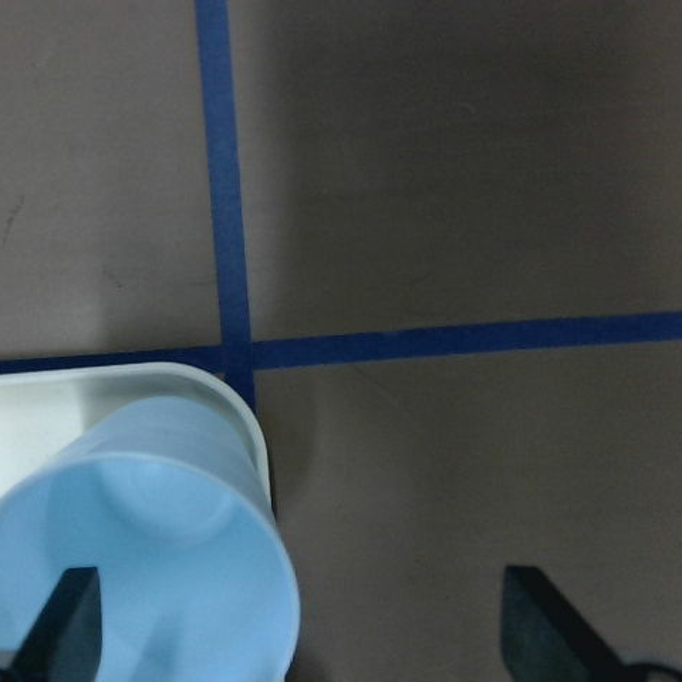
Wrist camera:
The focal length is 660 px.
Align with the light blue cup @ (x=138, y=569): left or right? Left.
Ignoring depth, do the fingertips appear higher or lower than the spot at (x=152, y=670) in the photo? Higher.
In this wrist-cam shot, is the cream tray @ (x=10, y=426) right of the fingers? Nope
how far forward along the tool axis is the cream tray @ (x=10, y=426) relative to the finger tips Roughly 5.6 centimeters.
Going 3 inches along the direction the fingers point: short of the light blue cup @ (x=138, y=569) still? Nope
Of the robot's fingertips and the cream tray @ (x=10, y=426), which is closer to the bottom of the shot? The robot's fingertips.
